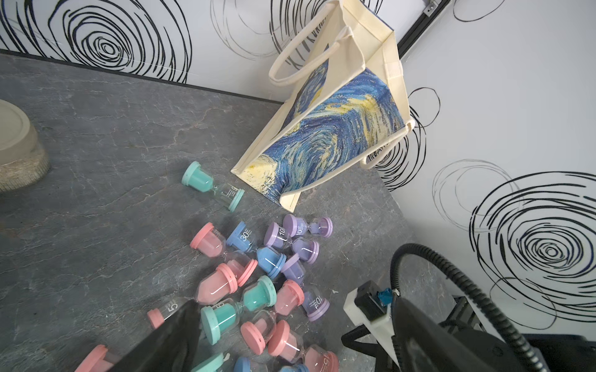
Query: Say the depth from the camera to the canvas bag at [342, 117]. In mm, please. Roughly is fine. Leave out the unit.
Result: 346
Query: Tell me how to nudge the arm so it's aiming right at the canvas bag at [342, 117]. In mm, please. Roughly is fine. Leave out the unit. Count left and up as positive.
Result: [-77, 30]
